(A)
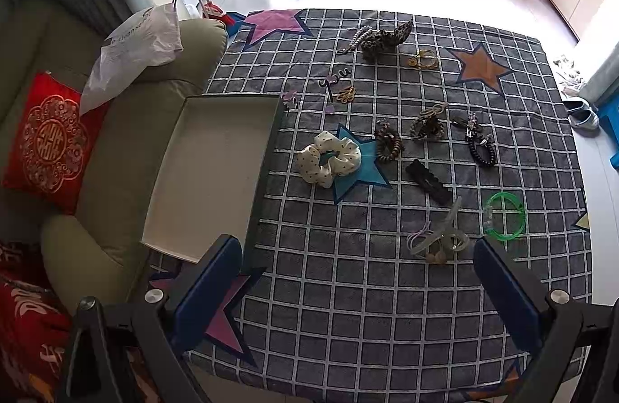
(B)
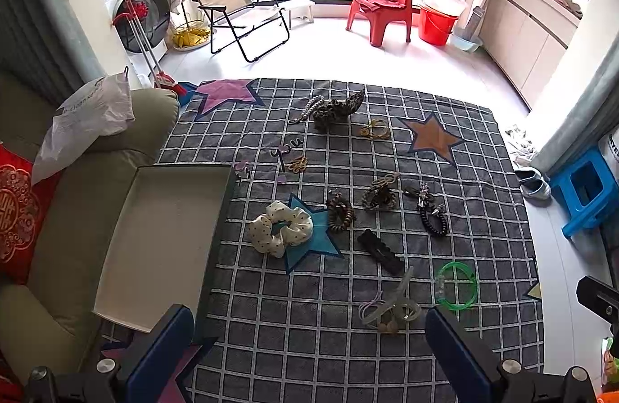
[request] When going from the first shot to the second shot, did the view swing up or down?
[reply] up
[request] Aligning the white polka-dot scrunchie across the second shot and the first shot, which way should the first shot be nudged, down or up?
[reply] down
